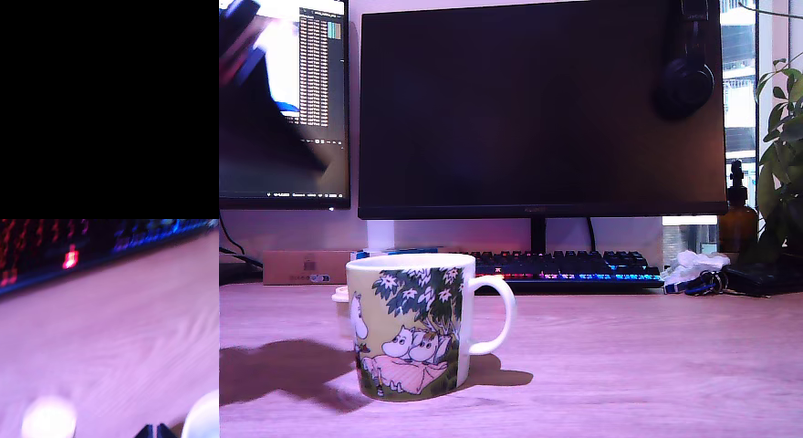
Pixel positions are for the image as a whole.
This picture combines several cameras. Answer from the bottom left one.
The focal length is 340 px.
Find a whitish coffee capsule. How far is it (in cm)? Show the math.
Location: (49, 425)
Endpoints: (22, 422), (74, 429)
Size in the image = √((74 − 22)² + (429 − 422)²) = 52 px
Real size ≈ 3.7 cm
Depth = focal length × real size / size in the image = 340 × 3.7 / 52 = 24.2 cm
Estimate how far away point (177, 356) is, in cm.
35.0
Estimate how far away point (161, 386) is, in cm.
32.4
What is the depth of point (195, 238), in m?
0.493
